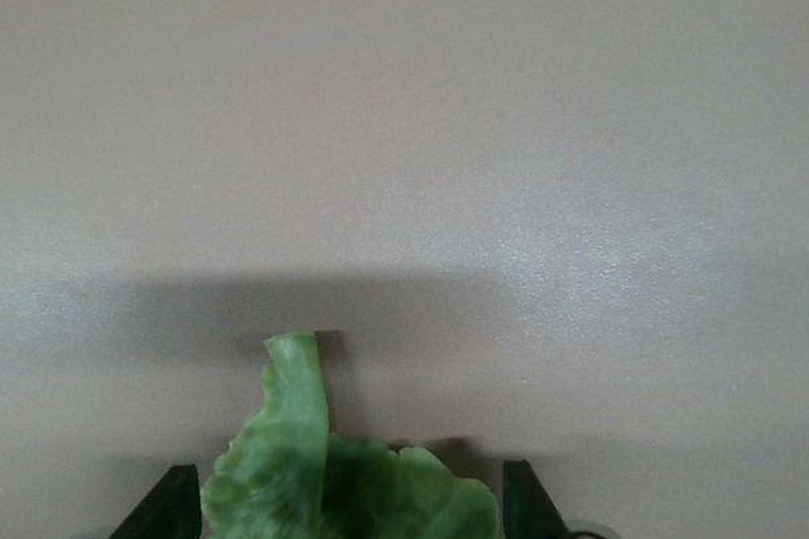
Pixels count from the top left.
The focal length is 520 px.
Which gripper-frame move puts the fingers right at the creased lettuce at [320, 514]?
Left by 1.1 centimetres; down by 1.5 centimetres; forward by 0.1 centimetres
